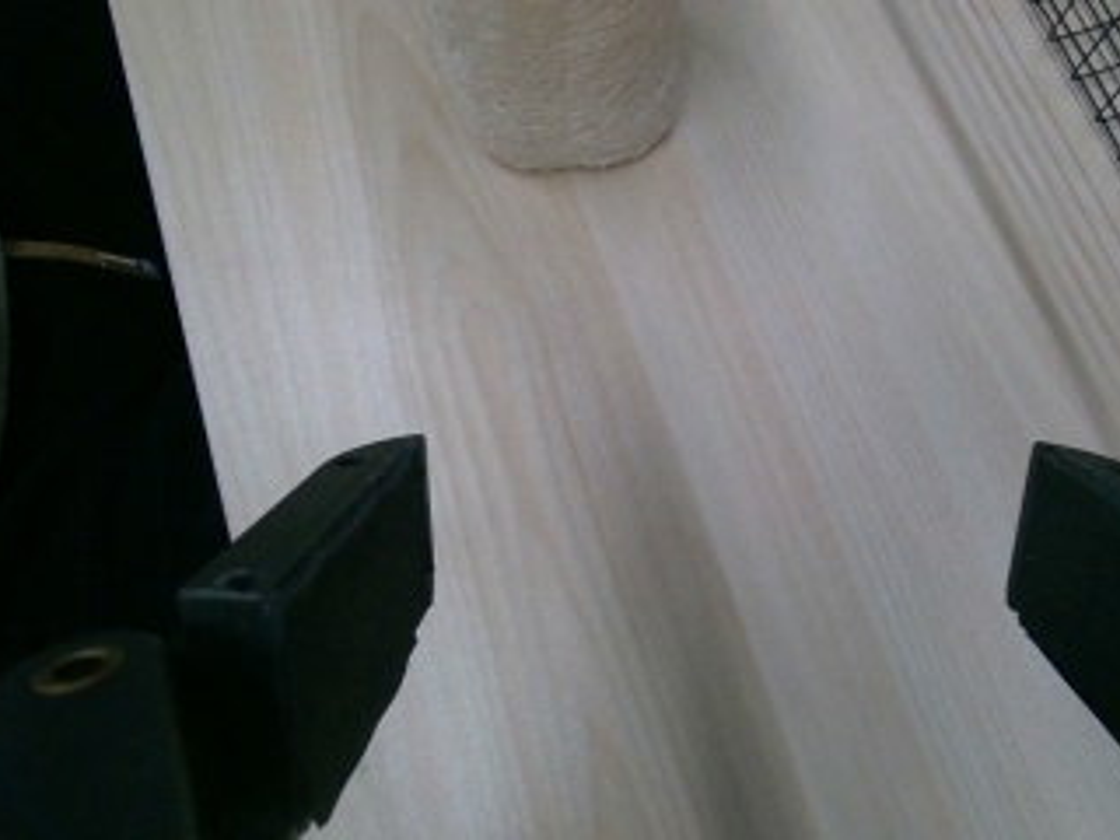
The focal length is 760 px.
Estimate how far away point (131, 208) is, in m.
0.329
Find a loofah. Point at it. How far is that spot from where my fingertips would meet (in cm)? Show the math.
Where the fingertips would meet: at (705, 478), depth ≈ 11.2 cm
Loofah: at (561, 68), depth ≈ 16.3 cm
Ahead = object depth - fingertip depth = 16.3 - 11.2 = 5.1 cm
Right of the fingertips ≈ -2.7 cm
Down from the fingertips ≈ -8.5 cm
Distance = √(ahead² + right² + down²) = √(5.1² + (-2.7)² + (-8.5)²) = 10.3 cm
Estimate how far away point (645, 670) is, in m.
0.171
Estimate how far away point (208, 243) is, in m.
0.197
